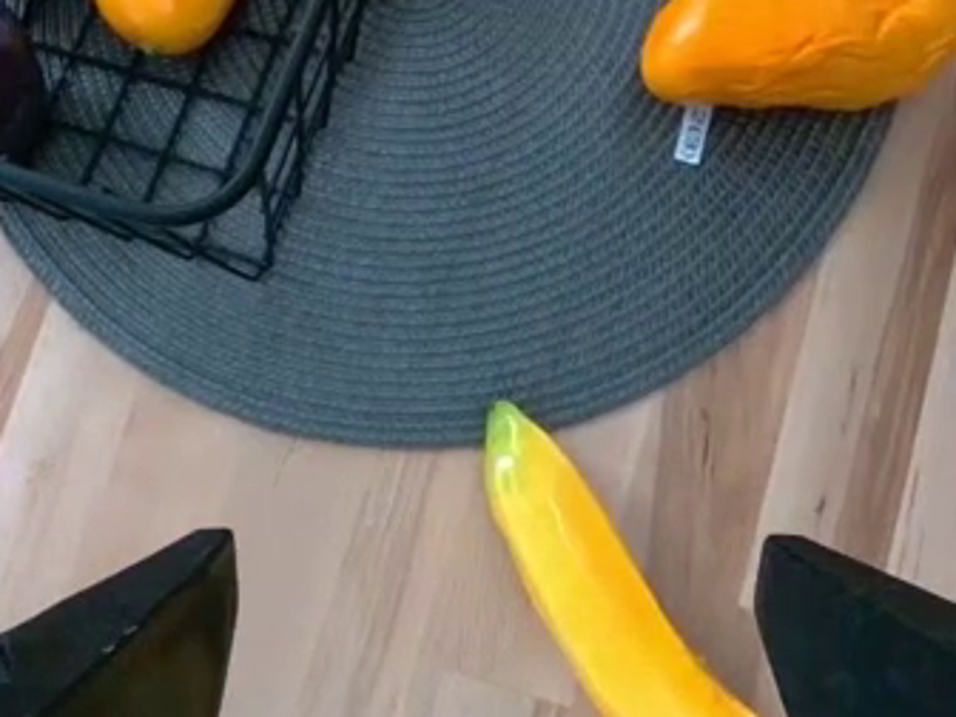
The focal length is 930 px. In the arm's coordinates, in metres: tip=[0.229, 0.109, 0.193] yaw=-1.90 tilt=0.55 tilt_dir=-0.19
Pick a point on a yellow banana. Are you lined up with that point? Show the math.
Yellow banana: at (641, 652)
Going straight down, the gripper lands at: (518, 594)
Offset right in the picture ≈ 0.036 m
Offset up in the picture ≈ -0.017 m
Picture right, in the arm's axes = (cos(yaw), sin(yaw)) = (cos(-1.90), sin(-1.90)) = (-0.323, -0.946)
Picture up, in the arm's axes = (-sin(yaw), cos(yaw)) = (0.946, -0.323)
Move = offset right · picture right + offset up · picture up = 0.036 · (-0.323, -0.946) + (-0.017) · (0.946, -0.323) = (-0.028, -0.029) m
Target = tip + move = (0.229, 0.109) + (-0.028, -0.029) = (0.201, 0.080) m
Distance to move = √((-0.028)² + (-0.029)²) = 0.040 m
Lined up (within 0.02 m)? 0.040 ≥ 0.02, so no
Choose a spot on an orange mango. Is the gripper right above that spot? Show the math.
Orange mango: at (820, 18)
Going straight down, the gripper lands at: (518, 594)
Offset right in the picture ≈ 0.098 m
Offset up in the picture ≈ 0.177 m
Picture right, in the arm's axes = (cos(yaw), sin(yaw)) = (cos(-1.90), sin(-1.90)) = (-0.323, -0.946)
Picture up, in the arm's axes = (-sin(yaw), cos(yaw)) = (0.946, -0.323)
Move = offset right · picture right + offset up · picture up = 0.098 · (-0.323, -0.946) + 0.177 · (0.946, -0.323) = (0.136, -0.150) m
Target = tip + move = (0.229, 0.109) + (0.136, -0.150) = (0.365, -0.041) m
Distance to move = √(0.136² + (-0.150)²) = 0.202 m
Lined up (within 0.02 m)? 0.202 ≥ 0.02, so no
